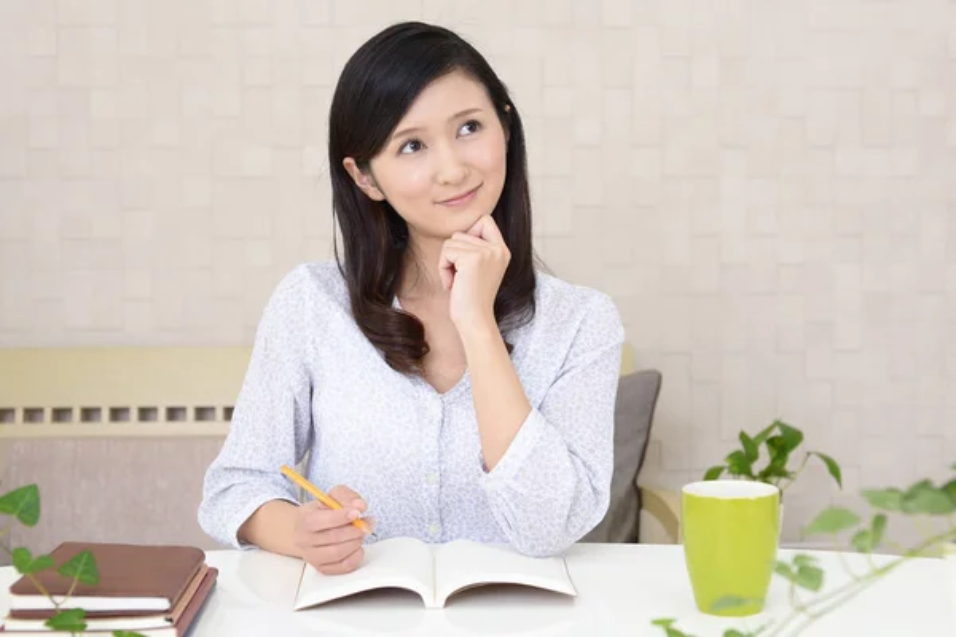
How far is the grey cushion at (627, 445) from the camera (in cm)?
274.8
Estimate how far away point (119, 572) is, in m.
1.611
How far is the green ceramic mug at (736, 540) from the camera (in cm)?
163.7
